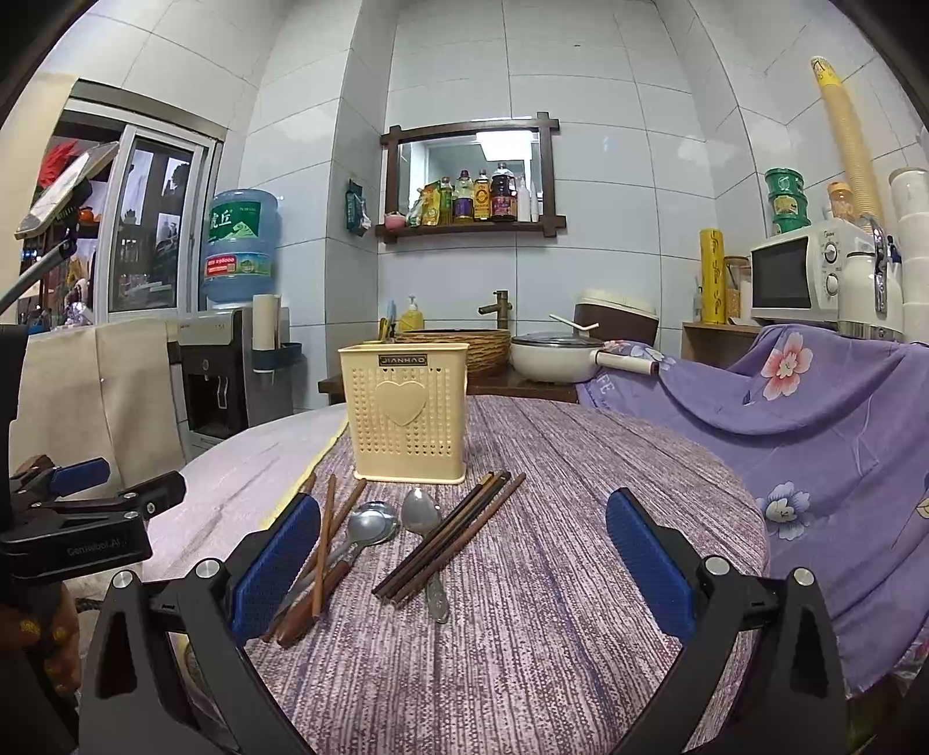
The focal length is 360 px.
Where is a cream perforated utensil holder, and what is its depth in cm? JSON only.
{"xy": [404, 391], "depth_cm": 37.8}
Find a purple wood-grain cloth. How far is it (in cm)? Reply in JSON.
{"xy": [550, 656], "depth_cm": 15.9}
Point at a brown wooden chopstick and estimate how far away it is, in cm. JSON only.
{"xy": [440, 562], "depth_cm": 24.7}
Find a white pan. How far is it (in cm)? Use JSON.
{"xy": [546, 358], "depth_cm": 95.1}
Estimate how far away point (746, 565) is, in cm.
19.7
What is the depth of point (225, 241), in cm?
87.4
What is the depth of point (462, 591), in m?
0.224
